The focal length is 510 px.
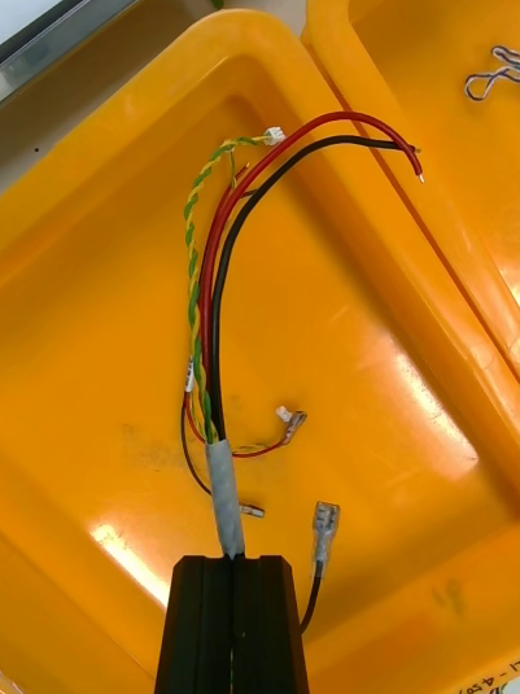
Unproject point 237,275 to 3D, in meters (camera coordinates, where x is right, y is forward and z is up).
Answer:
(-0.012, 0.265, 0.037)

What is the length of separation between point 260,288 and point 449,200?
104 mm

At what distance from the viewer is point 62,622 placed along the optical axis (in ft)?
1.02

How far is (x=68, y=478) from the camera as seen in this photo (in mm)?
296

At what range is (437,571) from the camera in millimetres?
333

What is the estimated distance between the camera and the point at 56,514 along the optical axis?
0.994 feet

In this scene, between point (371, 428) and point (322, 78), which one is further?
point (371, 428)

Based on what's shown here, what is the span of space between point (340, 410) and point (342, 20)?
19.3 cm

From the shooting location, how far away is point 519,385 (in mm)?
227

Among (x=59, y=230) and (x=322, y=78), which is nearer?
(x=322, y=78)

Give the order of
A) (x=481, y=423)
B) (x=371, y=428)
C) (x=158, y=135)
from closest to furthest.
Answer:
1. (x=158, y=135)
2. (x=481, y=423)
3. (x=371, y=428)

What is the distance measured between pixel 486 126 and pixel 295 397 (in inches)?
6.65

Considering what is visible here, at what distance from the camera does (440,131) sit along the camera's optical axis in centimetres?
24.9

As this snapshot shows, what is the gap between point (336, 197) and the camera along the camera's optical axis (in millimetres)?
218

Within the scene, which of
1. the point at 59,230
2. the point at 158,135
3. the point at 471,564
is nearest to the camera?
the point at 158,135

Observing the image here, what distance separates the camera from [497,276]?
0.21 m

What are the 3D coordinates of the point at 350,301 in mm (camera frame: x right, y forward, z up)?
(48, 274, 24)

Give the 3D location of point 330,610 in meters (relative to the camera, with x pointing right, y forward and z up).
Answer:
(0.045, 0.340, -0.170)

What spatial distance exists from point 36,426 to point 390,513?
21.5 centimetres

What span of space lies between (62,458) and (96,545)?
6.2cm

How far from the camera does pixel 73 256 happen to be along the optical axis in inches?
10.03

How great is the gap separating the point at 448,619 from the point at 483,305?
201 mm

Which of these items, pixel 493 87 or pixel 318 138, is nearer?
pixel 318 138
